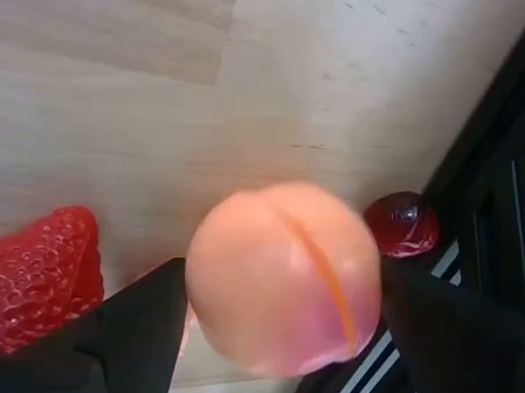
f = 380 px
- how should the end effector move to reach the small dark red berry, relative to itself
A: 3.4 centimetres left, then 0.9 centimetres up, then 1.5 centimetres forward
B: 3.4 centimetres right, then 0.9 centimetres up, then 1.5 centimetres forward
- B
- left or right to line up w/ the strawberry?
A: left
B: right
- A
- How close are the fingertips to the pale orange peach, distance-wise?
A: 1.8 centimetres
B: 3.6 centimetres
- A
